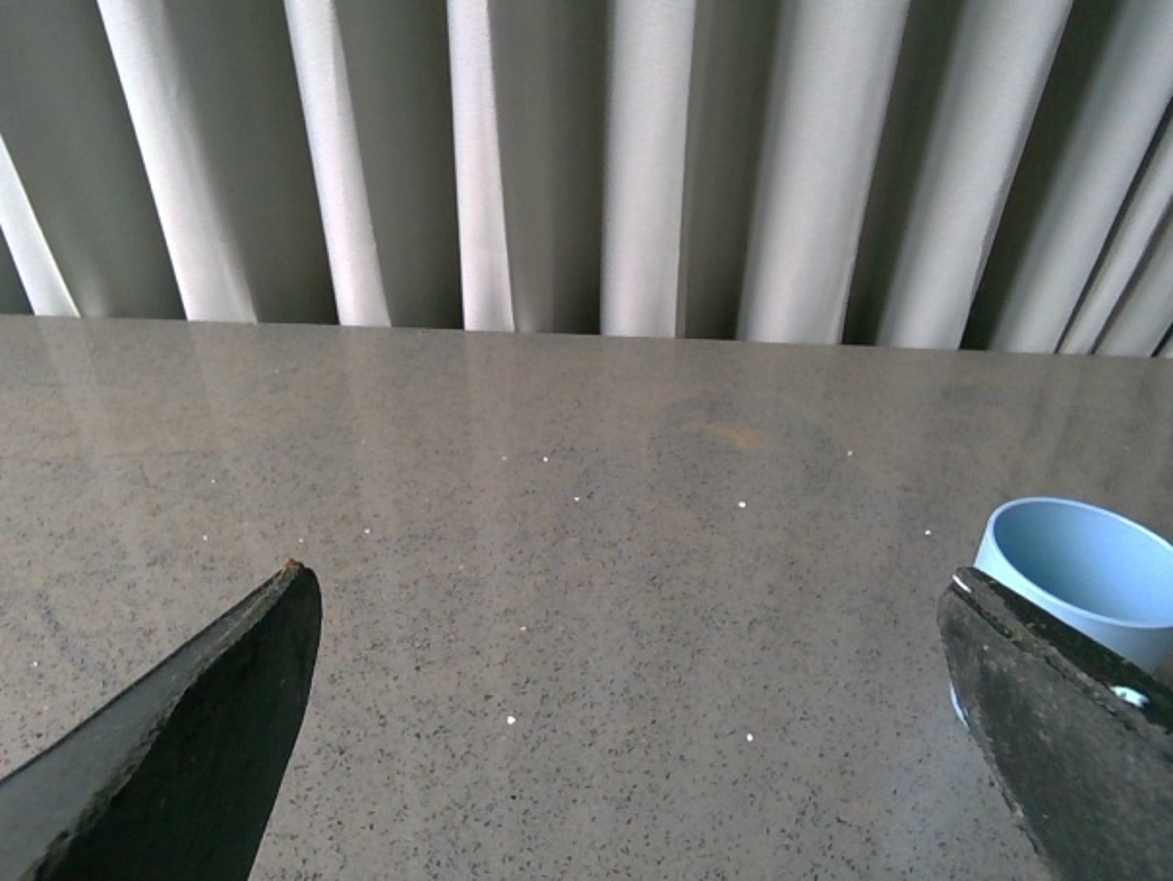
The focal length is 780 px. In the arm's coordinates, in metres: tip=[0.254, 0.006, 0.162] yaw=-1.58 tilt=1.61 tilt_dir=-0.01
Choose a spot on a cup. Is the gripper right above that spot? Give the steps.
Cup: pixel (1084, 562)
Spot straight below the gripper: below the picture
Gap right in the picture ~ 0.233 m
Gap up in the picture ~ 0.194 m
Picture right, in the arm's axes = (cos(yaw), sin(yaw)) = (cos(-1.58), sin(-1.58)) = (-0.009, -1.000)
Picture up, in the arm's axes = (-sin(yaw), cos(yaw)) = (1.000, -0.009)
Move = gap right * picture right + gap up * picture up = 0.233 * (-0.009, -1.000) + 0.194 * (1.000, -0.009) = (0.192, -0.235) m
Target = tip + move = (0.254, 0.006) + (0.192, -0.235) = (0.446, -0.229) m
Distance to move = sqrt(0.192**2 + (-0.235)**2) = 0.303 m
Lined up (within 0.02 m)? 0.303 >= 0.02, so no
